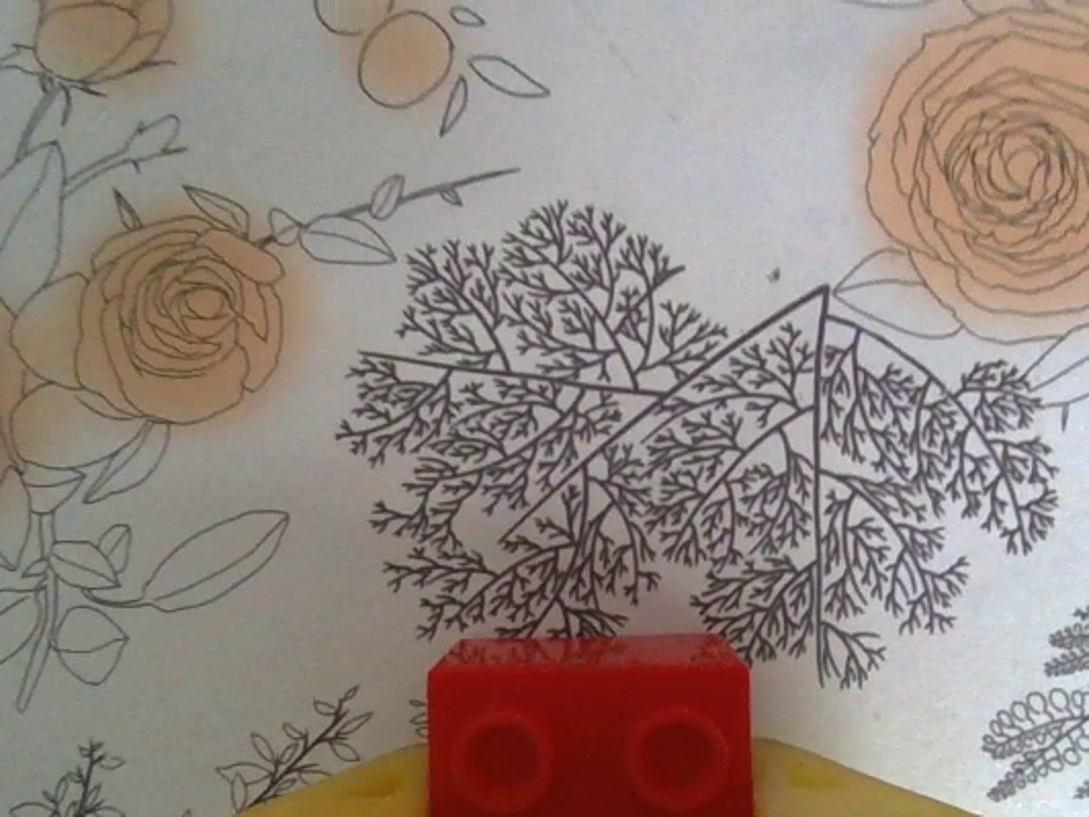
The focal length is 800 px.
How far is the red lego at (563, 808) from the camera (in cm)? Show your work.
True span ~ 3.2 cm
Endpoints: (426, 808), (752, 808)
Span in pixels = 752 - 426 = 326 px
Distance from the camera = focal length * true span / span in pixels = 800 * 3.2 / 326 = 7.9 cm
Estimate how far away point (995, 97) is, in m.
0.097
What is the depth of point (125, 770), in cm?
9.8
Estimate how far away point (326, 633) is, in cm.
9.7
